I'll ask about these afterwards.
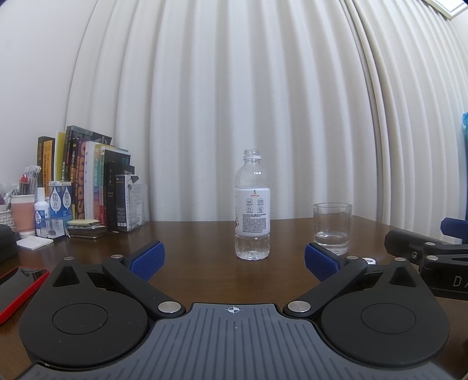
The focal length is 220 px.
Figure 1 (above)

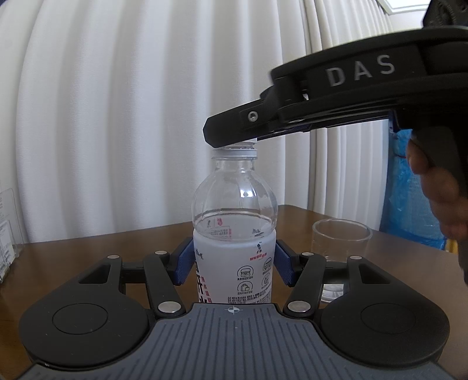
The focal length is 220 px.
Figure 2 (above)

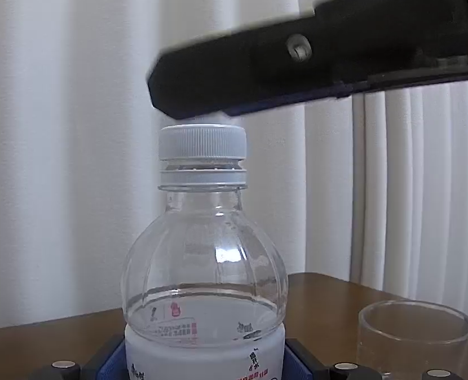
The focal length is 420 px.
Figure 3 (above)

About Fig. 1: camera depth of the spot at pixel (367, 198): 75 centimeters
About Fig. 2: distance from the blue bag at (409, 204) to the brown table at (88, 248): 133 centimeters
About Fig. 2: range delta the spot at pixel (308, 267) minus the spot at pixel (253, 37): -44 centimeters
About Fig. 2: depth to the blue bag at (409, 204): 88 centimeters
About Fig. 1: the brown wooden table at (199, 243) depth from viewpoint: 46 centimeters
